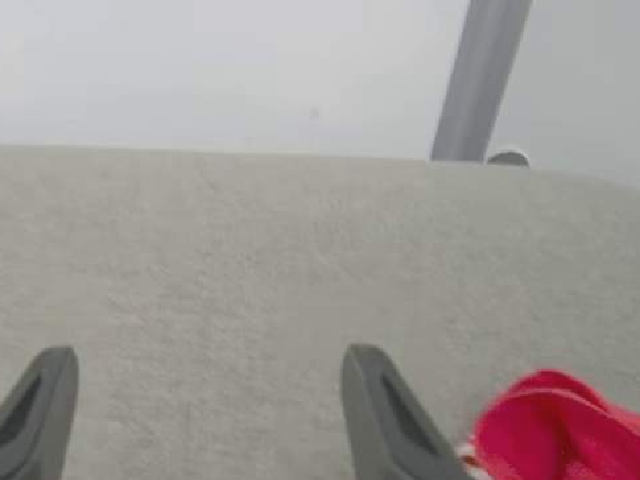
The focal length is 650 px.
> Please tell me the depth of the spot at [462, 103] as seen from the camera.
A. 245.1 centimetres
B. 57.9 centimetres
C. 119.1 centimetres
B
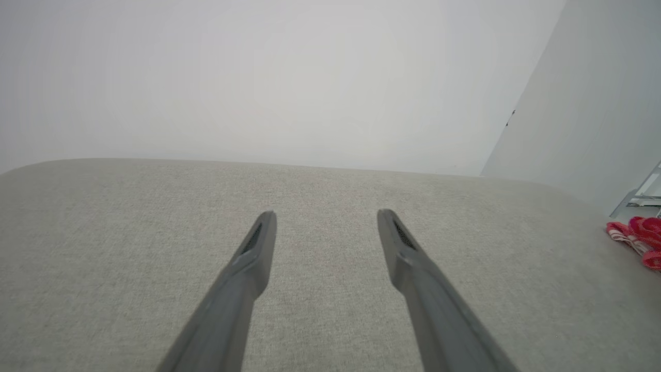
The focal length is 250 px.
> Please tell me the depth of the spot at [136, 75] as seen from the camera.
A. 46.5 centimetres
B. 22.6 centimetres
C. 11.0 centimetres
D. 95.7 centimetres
A
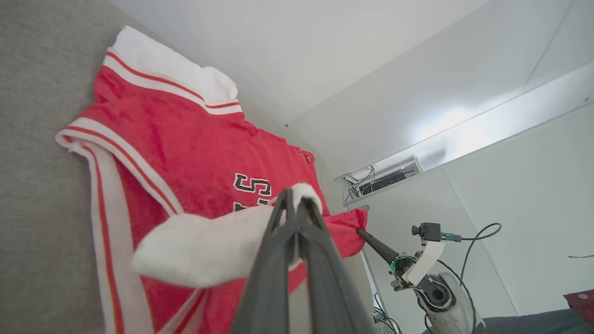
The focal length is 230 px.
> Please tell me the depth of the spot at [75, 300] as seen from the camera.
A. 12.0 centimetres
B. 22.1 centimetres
A
